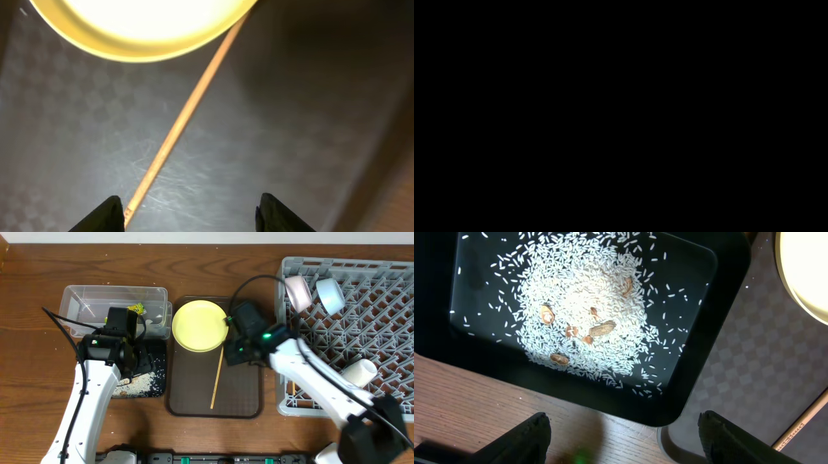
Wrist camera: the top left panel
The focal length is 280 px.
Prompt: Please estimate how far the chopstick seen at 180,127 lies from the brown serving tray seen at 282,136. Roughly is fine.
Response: 7 cm

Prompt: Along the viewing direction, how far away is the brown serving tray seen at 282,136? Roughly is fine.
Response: 19 cm

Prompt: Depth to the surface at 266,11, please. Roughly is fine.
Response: 18 cm

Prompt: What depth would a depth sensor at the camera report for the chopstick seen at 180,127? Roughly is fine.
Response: 20 cm

